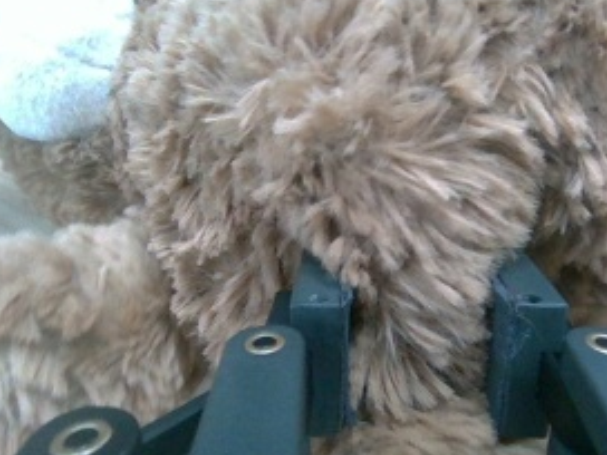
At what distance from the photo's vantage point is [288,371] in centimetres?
6.4

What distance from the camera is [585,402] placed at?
5.7 centimetres

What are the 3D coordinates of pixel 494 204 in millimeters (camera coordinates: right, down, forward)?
(32, -4, 78)

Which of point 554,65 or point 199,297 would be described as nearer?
point 554,65

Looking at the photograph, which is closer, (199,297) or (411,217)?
(411,217)

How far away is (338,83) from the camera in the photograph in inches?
3.27

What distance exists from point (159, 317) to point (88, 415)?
48 mm

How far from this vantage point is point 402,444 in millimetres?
76

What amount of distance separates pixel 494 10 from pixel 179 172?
6.6 cm

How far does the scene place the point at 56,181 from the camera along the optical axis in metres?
0.180

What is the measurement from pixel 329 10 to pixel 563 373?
7.1 cm

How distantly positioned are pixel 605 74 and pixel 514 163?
21 mm

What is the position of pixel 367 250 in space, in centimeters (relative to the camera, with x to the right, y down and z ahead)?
(1.1, 0.4, 8.0)

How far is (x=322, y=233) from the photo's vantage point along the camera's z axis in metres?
0.083

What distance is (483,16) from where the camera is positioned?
80mm

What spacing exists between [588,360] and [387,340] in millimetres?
31

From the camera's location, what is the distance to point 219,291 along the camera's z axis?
9.9 cm

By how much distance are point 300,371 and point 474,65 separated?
5.7 centimetres

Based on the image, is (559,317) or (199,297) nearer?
(559,317)

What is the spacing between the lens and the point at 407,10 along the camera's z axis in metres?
0.082

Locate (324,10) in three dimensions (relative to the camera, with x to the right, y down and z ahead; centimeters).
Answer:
(0.4, -3.9, 8.7)
